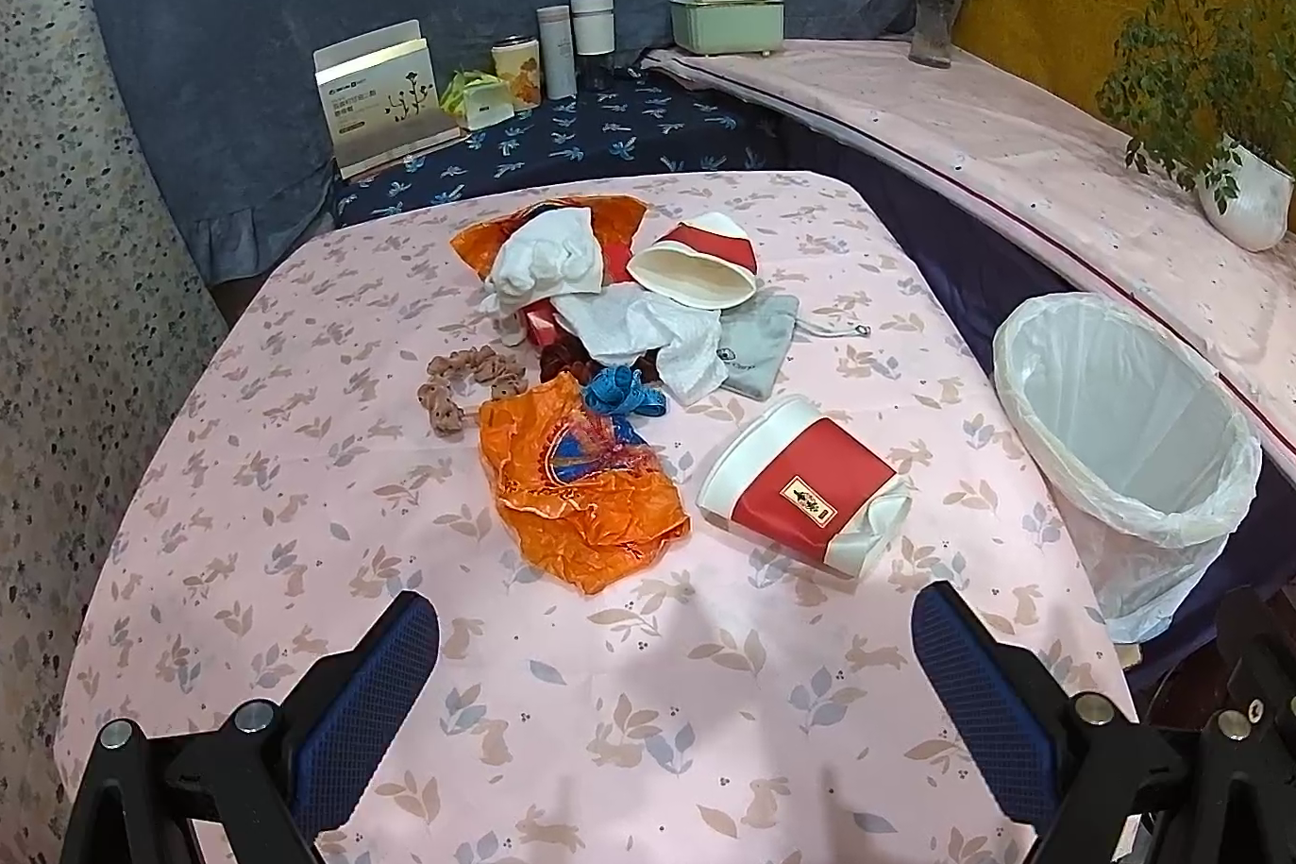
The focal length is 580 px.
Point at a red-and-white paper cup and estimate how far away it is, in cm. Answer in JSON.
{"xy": [791, 477], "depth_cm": 28.2}
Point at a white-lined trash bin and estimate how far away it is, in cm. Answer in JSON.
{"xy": [1148, 456], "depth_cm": 41.4}
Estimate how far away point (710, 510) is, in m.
0.28
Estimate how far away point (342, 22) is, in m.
0.71
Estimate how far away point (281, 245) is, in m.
0.85
